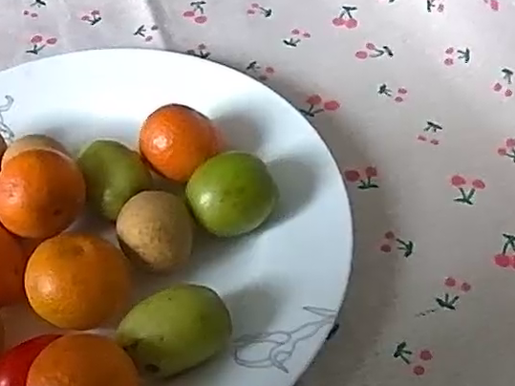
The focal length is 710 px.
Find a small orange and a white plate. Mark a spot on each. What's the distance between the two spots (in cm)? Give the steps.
Small orange: at (179, 138), depth ≈ 26.0 cm
White plate: at (280, 279), depth ≈ 24.7 cm
Difference in the image plane ≈ 6.3 cm
Depth difference = 26.0 - 24.7 = 1.3 cm
Total distance = √(difference in the image plane² + depth difference²) = √(6.3² + 1.3²) = 6.4 cm
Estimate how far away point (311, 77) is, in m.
0.328
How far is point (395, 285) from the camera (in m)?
0.257
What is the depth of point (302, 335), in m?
0.228
